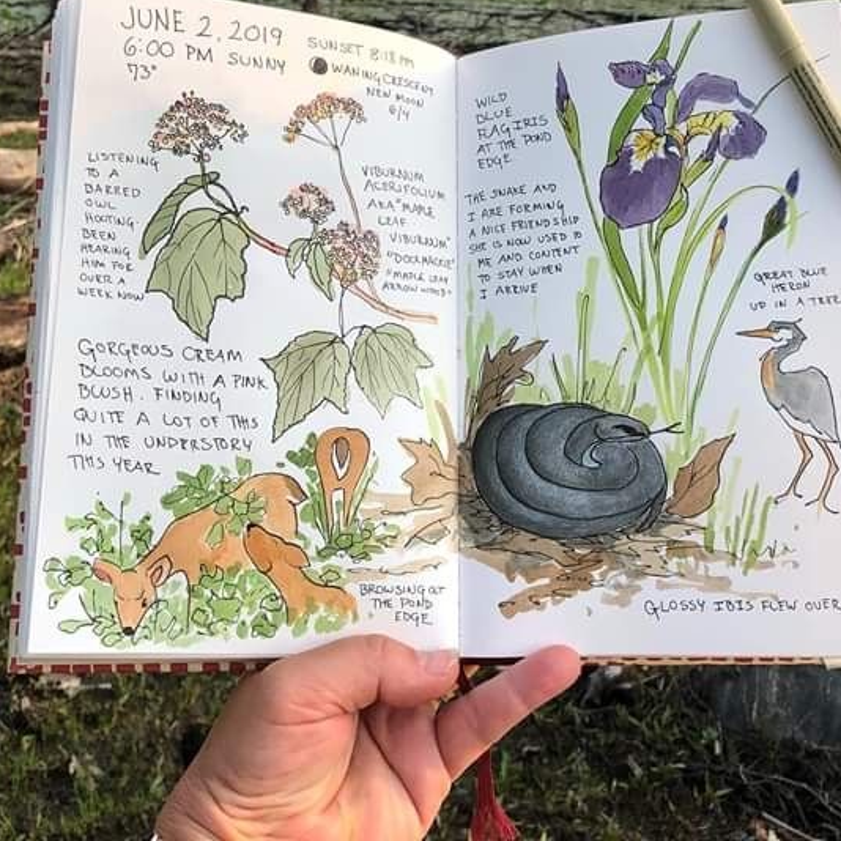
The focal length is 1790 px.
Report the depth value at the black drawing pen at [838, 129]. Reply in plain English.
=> About 60.1 centimeters.
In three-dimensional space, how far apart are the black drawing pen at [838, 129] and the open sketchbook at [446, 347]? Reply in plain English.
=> It's about 15.2 centimeters.
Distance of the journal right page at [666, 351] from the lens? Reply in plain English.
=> The journal right page at [666, 351] sits about 60.9 centimeters away.
